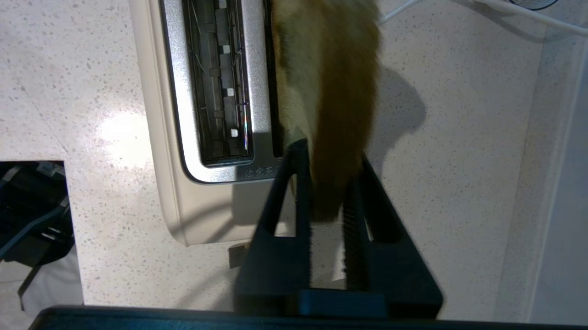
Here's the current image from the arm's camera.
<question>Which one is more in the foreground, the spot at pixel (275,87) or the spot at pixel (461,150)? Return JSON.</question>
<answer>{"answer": "spot at pixel (275,87)"}</answer>
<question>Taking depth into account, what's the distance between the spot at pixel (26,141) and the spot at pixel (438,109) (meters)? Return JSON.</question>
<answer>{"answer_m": 0.460}</answer>
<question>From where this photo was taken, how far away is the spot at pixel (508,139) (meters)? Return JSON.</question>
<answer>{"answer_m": 0.424}</answer>
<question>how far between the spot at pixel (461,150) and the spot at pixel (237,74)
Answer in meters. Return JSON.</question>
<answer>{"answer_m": 0.357}</answer>
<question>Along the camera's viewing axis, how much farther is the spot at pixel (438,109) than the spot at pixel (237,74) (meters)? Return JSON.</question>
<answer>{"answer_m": 0.217}</answer>
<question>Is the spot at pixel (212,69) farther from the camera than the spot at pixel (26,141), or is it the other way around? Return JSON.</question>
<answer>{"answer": "spot at pixel (26,141)"}</answer>
